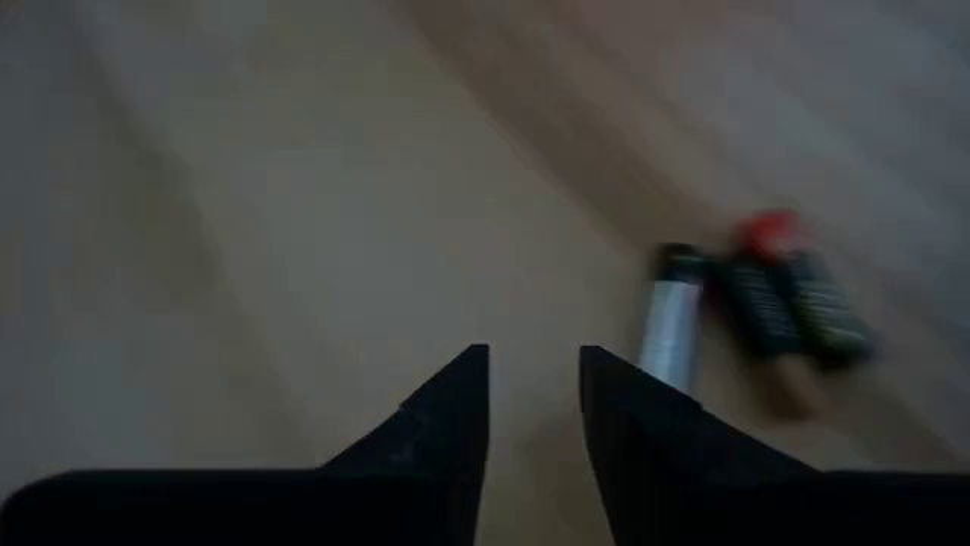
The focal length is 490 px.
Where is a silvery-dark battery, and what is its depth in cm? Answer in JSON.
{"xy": [669, 348], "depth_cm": 14.0}
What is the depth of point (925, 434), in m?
0.133
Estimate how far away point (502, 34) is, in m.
0.199
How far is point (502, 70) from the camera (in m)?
0.192
